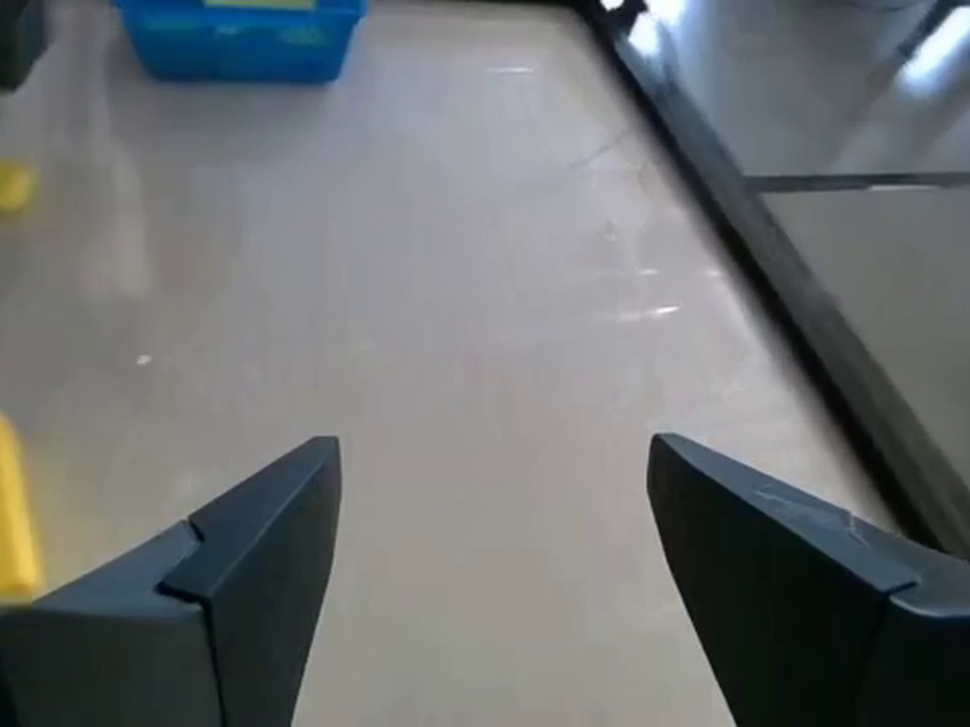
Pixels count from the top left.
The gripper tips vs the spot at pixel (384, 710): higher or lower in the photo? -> Higher.
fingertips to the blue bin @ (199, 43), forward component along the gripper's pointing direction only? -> 352mm.
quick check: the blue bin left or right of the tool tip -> Left.
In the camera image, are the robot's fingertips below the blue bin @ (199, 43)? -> Yes.
